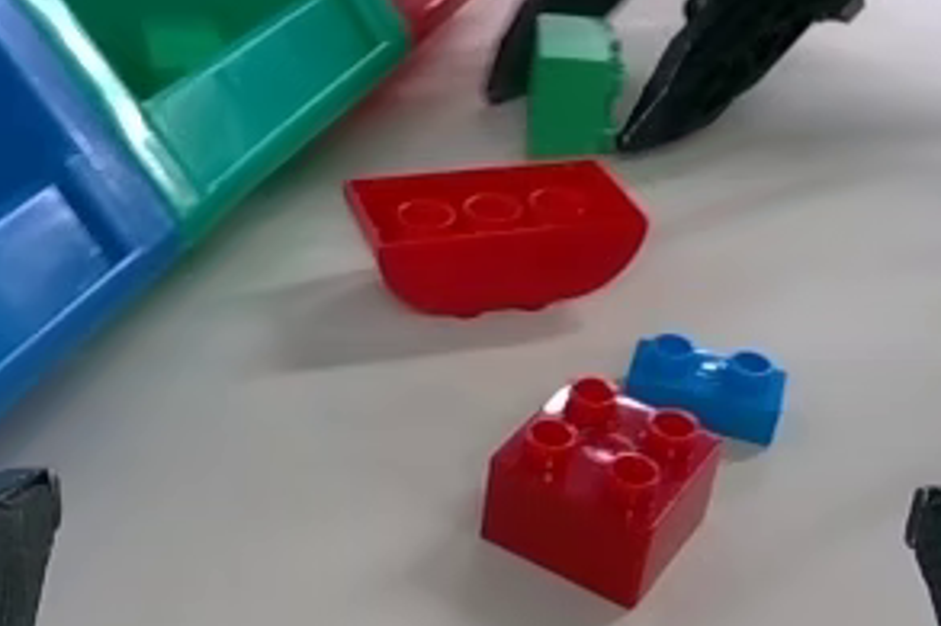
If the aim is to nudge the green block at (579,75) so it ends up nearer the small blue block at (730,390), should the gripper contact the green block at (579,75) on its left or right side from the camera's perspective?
left
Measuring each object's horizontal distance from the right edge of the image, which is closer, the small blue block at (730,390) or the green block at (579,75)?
the small blue block
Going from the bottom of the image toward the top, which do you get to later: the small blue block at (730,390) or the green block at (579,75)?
the green block
